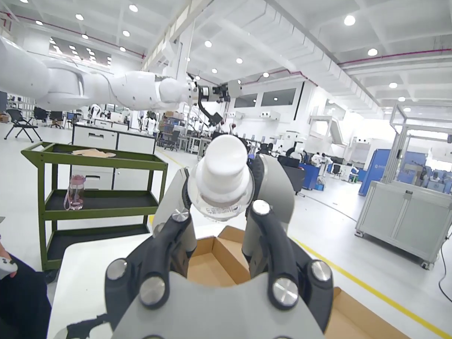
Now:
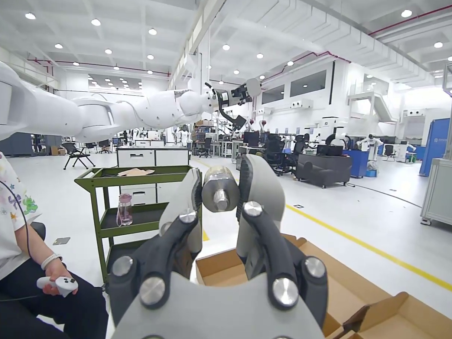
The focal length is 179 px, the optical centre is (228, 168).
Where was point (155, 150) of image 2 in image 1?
[118, 133]
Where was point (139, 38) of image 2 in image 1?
[117, 10]
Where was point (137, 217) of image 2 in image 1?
[88, 202]
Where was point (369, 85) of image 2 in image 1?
[329, 109]
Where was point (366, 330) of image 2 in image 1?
hidden
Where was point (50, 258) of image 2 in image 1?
out of view
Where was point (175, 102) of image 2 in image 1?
[155, 86]
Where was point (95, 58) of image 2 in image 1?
[62, 21]
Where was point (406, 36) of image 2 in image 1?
[367, 72]
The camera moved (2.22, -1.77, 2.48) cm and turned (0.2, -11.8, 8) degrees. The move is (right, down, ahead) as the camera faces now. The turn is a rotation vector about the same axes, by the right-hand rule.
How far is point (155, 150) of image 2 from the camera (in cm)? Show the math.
Same point in image 1: (118, 133)
Lens distortion: small
Corrected for the turn = (118, 133) rotated by (-0.2, 11.8, -8) degrees = (160, 149)
Parallax in x = 160 − 155 = 5 px, too small to triangulate
Estimated depth ≈ 177.7 cm
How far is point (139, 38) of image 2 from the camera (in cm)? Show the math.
Same point in image 1: (117, 10)
Lens distortion: too large to triangulate
Estimated depth ≈ 451.2 cm
